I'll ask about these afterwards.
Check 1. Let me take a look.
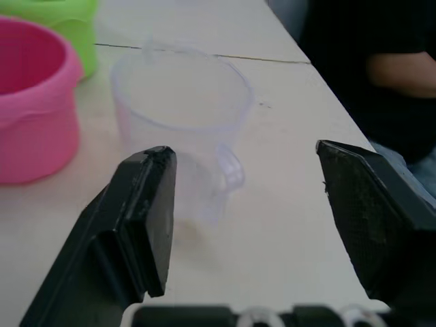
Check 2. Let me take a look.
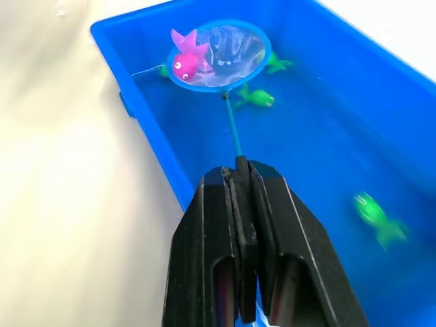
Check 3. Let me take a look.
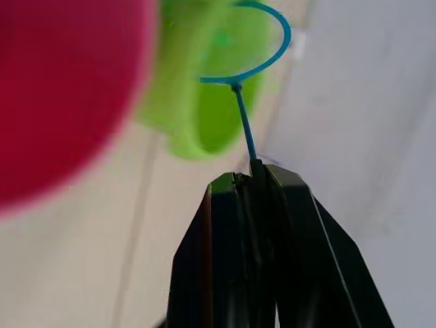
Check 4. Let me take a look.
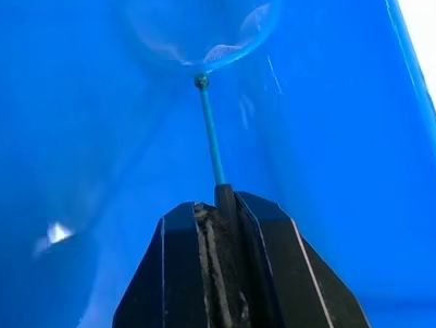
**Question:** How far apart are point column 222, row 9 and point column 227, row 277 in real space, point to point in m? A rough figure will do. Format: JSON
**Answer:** {"answer_m": 0.14}

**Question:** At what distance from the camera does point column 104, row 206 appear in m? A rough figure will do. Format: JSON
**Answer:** {"answer_m": 0.15}

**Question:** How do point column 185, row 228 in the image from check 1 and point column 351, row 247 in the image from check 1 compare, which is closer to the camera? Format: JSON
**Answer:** {"answer": "point column 351, row 247 in the image from check 1"}

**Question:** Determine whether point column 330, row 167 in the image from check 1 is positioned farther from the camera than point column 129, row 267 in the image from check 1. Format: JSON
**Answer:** {"answer": true}

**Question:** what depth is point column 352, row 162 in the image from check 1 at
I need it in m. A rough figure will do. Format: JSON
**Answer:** {"answer_m": 0.07}

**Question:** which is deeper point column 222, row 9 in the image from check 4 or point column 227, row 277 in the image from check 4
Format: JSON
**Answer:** {"answer": "point column 222, row 9 in the image from check 4"}

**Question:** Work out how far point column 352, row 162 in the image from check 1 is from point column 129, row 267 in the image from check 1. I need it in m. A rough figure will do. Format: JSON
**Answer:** {"answer_m": 0.06}

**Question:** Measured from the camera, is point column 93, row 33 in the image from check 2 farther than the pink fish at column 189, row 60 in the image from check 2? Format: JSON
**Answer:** {"answer": true}

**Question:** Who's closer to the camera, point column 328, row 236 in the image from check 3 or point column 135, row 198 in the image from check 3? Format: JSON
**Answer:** {"answer": "point column 328, row 236 in the image from check 3"}

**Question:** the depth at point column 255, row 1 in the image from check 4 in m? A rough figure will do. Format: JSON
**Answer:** {"answer_m": 0.18}

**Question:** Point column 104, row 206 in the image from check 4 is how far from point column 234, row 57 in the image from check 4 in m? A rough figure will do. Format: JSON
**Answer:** {"answer_m": 0.08}

